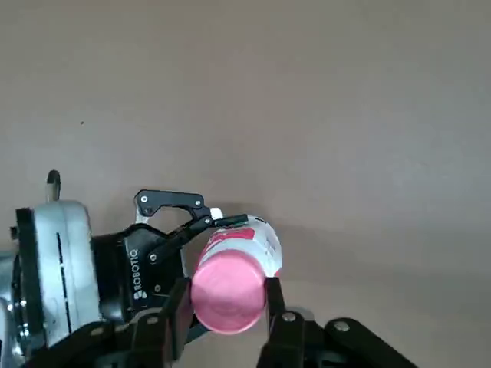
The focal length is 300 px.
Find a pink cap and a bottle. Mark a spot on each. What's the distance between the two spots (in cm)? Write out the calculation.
Pink cap: at (227, 289), depth ≈ 14.5 cm
Bottle: at (241, 256), depth ≈ 14.8 cm
Offset across the image ≈ 1.7 cm
Depth offset = 14.8 - 14.5 = 0.3 cm
Total distance = sqrt(offset across the image^2 + depth offset^2) = sqrt(1.7^2 + 0.3^2) = 1.7 cm
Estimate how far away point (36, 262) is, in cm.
14.7
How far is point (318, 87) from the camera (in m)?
0.35
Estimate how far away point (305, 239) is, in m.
0.34
